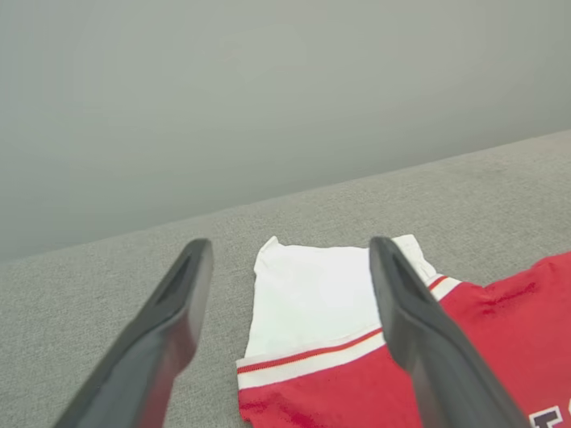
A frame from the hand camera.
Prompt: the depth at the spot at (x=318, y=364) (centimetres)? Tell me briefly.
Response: The spot at (x=318, y=364) is at a depth of 22.6 centimetres.

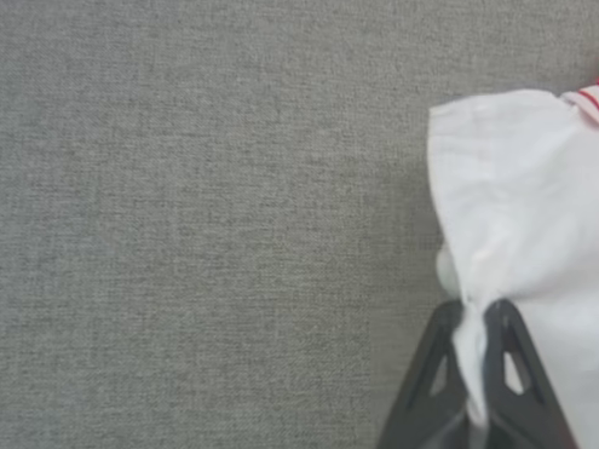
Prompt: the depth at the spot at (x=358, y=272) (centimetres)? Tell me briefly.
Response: The spot at (x=358, y=272) is at a depth of 18.9 centimetres.

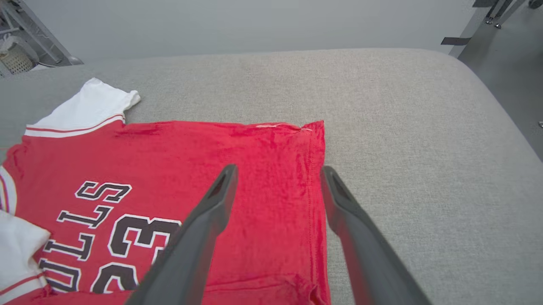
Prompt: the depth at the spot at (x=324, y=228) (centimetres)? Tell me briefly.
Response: The spot at (x=324, y=228) is at a depth of 19.5 centimetres.

